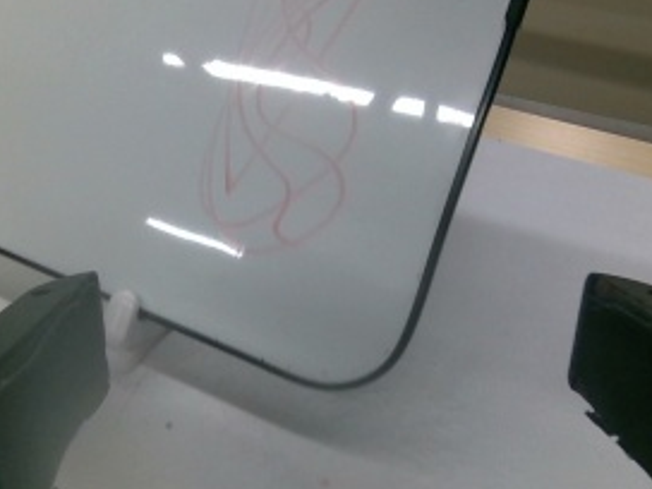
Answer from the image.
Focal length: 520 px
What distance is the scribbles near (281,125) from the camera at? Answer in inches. about 7.4 inches
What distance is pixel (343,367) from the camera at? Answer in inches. about 7.1 inches
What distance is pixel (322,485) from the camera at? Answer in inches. about 7.2 inches
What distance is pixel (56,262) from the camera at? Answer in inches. about 8.2 inches
